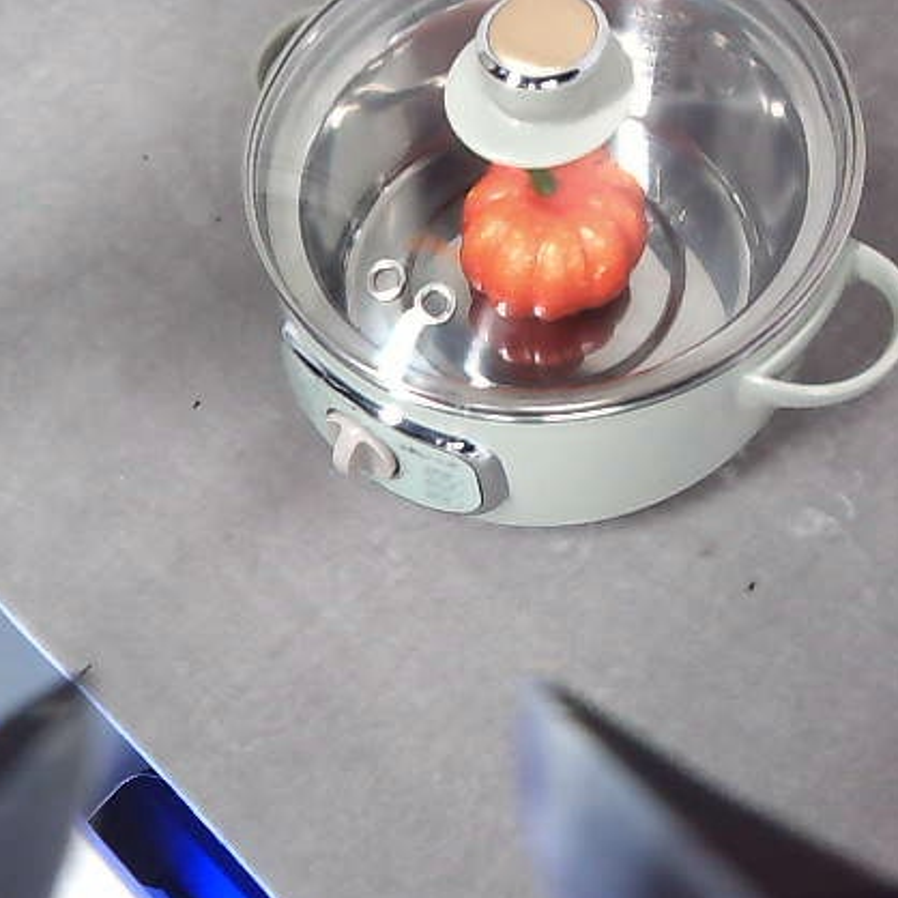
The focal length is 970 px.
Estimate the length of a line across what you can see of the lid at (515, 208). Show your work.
True span: about 23.5 cm
Edge pixels: (248, 208), (853, 208)
Span in the image = 853 - 248 = 605 px
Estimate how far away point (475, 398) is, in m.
0.363
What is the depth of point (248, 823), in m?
0.457
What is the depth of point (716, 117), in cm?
43.0
